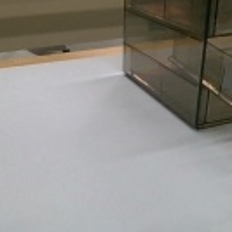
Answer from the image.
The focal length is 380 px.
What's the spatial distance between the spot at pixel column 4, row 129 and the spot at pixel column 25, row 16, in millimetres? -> approx. 1185 mm
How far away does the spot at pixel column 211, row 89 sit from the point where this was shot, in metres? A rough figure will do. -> approx. 0.28 m
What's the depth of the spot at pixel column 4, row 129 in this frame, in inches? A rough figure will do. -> approx. 12 in
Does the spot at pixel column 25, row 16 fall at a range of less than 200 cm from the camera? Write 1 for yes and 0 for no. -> 1
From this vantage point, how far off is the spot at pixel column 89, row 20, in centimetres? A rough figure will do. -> approx. 149 cm
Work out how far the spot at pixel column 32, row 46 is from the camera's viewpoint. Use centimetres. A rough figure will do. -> approx. 144 cm
